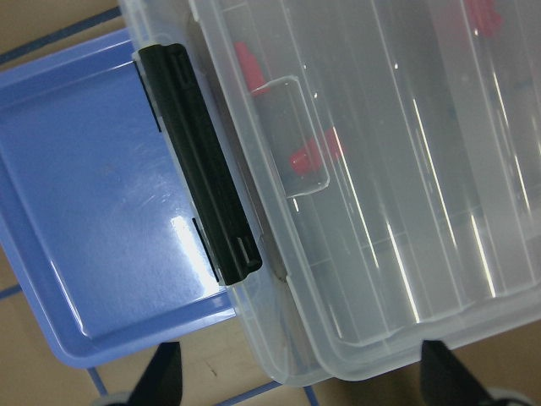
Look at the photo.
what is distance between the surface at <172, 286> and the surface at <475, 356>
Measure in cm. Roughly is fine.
39
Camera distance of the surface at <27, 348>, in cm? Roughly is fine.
47
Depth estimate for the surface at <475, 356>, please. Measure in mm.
495
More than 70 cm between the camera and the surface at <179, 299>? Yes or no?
no
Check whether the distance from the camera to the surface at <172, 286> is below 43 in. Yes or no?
yes
